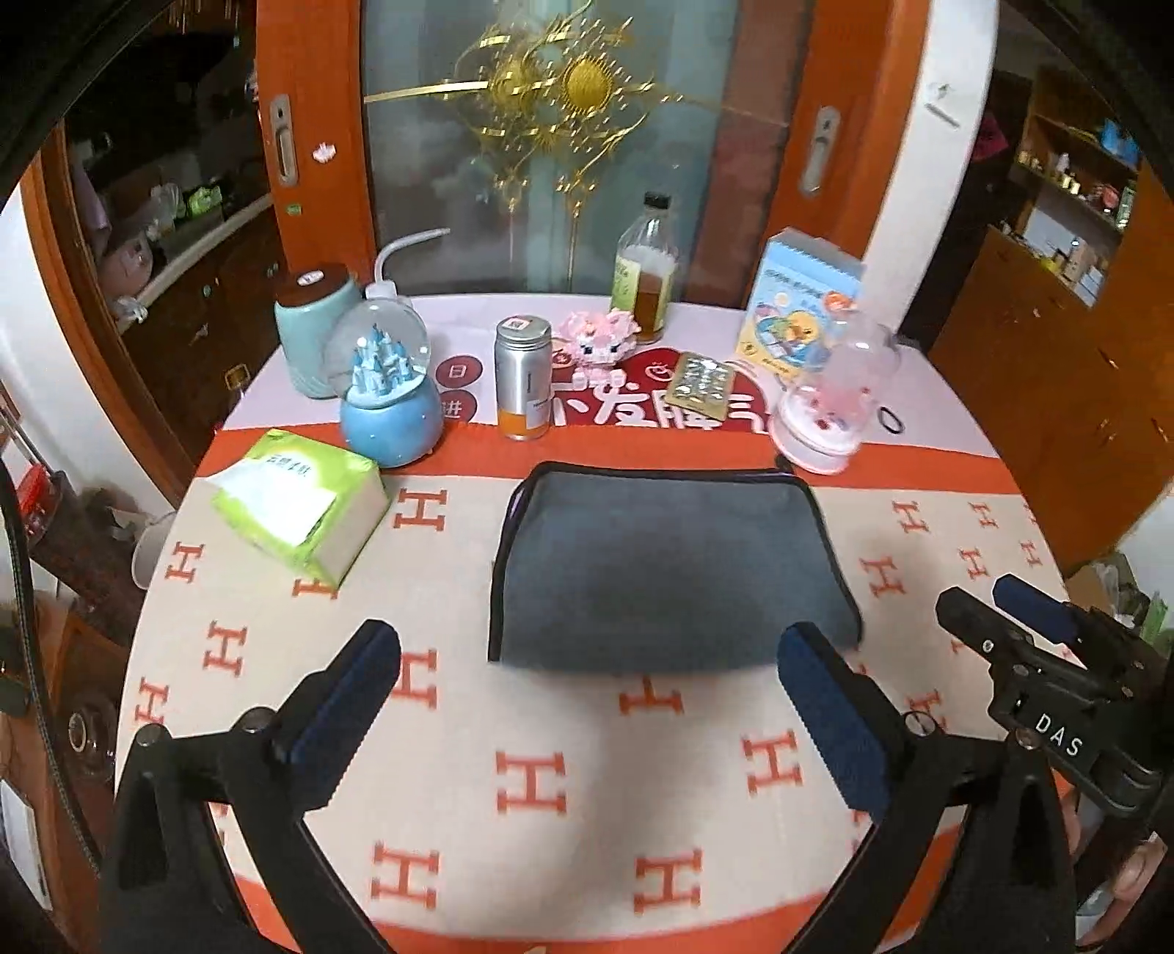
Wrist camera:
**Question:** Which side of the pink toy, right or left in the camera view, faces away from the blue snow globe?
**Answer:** right

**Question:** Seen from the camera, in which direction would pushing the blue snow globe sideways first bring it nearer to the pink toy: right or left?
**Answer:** right

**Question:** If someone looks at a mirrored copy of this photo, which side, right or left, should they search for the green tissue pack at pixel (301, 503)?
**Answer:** right

